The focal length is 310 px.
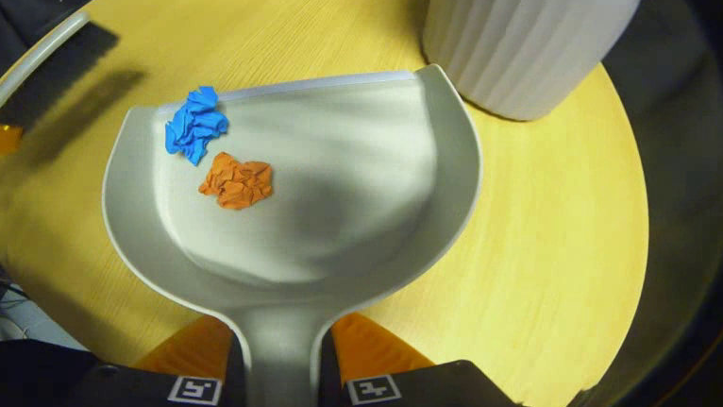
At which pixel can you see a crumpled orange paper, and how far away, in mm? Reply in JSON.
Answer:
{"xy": [238, 180], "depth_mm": 163}

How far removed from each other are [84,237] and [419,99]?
0.241 meters

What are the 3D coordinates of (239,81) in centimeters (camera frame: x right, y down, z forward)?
(-8.7, -10.2, 19.2)

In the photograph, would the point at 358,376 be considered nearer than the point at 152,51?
Yes

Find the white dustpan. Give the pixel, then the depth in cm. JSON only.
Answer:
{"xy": [327, 201], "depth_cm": 16.5}

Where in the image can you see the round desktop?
(563, 221)

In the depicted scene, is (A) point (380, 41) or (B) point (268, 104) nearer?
(B) point (268, 104)

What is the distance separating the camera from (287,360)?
0.099 meters

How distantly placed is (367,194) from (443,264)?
6.2 centimetres

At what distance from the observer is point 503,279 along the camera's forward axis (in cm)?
16.3

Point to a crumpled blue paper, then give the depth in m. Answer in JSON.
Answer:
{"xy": [193, 125], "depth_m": 0.163}

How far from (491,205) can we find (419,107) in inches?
3.22

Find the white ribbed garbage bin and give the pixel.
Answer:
[526, 12]

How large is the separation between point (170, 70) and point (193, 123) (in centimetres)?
8.6

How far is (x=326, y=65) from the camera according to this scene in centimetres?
20.8

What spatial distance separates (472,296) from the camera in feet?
0.517

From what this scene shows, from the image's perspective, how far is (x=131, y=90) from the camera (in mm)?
177

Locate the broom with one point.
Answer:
(28, 66)

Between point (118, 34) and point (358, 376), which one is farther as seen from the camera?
point (118, 34)

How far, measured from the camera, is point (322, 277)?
5.90 inches

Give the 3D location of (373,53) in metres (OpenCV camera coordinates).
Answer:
(0.016, -0.136, 0.219)

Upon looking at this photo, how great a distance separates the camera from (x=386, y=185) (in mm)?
168

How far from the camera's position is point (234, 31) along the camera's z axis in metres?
0.213
